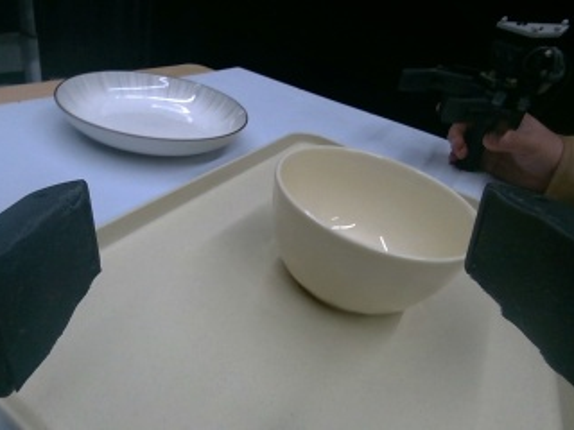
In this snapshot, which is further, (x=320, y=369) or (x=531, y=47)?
(x=531, y=47)

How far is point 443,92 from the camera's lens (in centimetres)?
47.5

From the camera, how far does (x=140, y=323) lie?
0.190 metres

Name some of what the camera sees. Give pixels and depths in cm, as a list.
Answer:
- cream bowl [375,232]: 28.8 cm

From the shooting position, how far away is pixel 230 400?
0.170 meters

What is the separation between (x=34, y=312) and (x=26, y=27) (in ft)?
6.145

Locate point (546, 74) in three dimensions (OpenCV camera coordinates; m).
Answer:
(0.261, -0.143, 0.415)

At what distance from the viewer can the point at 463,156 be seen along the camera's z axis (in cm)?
48.5

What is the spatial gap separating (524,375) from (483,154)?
0.323 metres

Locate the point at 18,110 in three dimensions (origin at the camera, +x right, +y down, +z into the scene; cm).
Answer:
(-26.1, -10.2, 35.6)

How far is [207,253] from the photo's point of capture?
0.248 meters

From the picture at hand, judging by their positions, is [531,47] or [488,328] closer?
[488,328]

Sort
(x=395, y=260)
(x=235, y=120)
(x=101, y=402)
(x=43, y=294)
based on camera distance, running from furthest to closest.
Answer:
(x=235, y=120), (x=395, y=260), (x=101, y=402), (x=43, y=294)

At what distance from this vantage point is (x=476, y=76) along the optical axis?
462 mm

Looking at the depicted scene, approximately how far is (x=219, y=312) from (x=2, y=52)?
1.779m

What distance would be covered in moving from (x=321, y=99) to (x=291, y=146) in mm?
234

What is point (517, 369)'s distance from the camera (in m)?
0.231

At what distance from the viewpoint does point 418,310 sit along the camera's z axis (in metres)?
0.254
